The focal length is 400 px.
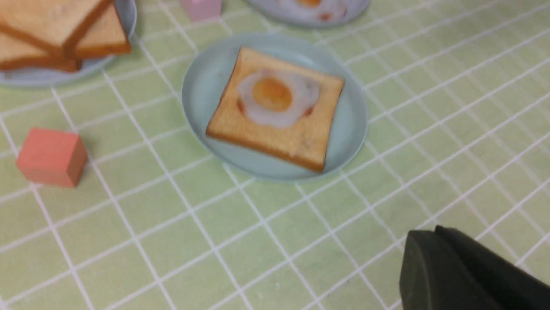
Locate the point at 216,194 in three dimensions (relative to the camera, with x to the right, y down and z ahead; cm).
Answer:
(-5.2, 3.5, 35.7)

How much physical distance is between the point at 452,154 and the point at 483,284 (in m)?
0.371

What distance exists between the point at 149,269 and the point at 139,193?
66 mm

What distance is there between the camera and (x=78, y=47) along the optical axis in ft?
1.209

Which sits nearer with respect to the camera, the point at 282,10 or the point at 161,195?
the point at 161,195

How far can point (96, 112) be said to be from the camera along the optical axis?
14.86 inches

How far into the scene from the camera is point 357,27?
0.514m

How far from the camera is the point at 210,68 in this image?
0.425 meters

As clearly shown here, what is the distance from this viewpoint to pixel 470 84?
49.7cm

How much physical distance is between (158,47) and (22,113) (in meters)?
0.145

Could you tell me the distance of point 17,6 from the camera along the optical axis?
0.359 metres

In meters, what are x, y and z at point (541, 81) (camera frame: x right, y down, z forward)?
(0.346, -0.095, 0.526)

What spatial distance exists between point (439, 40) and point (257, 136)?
30.8cm

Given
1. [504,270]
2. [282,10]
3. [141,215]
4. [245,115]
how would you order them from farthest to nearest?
[282,10] → [245,115] → [141,215] → [504,270]

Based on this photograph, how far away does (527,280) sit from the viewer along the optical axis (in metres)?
0.087

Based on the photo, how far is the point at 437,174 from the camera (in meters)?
0.414

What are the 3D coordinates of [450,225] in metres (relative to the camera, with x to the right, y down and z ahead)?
(0.167, 0.067, 0.385)

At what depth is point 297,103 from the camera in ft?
1.316

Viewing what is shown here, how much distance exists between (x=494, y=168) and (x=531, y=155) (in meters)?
0.059

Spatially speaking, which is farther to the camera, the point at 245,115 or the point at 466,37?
the point at 466,37

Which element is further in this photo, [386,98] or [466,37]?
[466,37]

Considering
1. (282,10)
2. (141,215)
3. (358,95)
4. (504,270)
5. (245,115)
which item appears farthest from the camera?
(282,10)

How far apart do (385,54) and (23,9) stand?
383 mm
